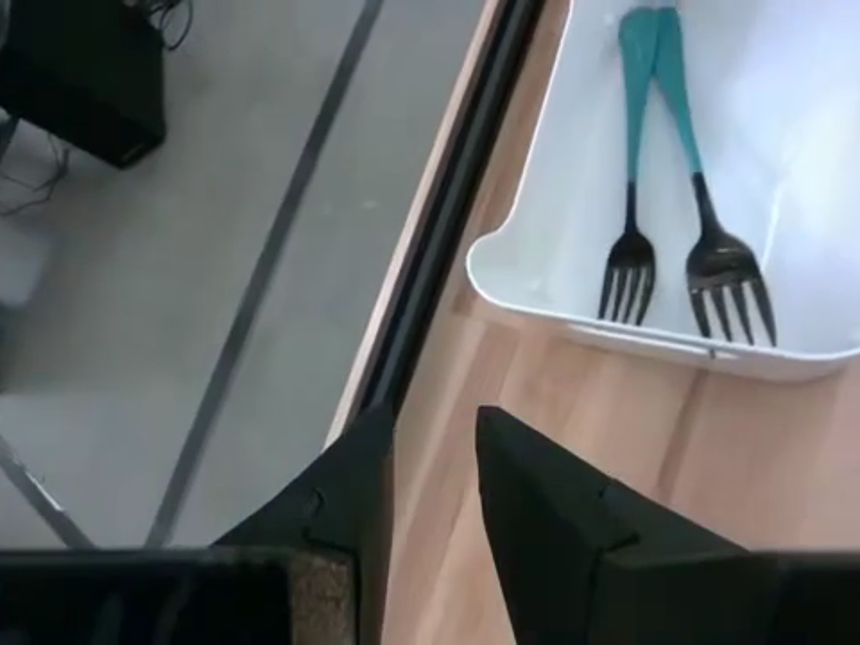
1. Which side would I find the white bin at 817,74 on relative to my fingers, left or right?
Right
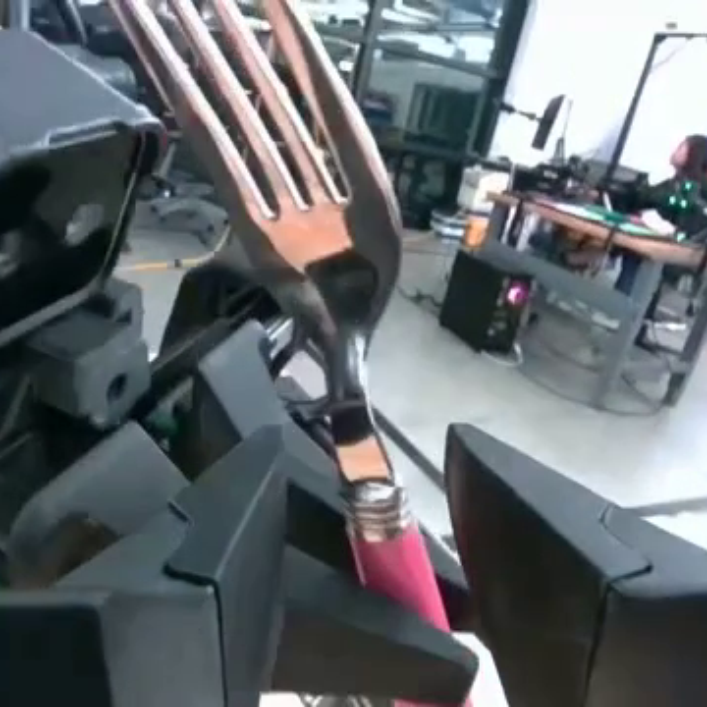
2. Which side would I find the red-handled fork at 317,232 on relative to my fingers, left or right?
Left
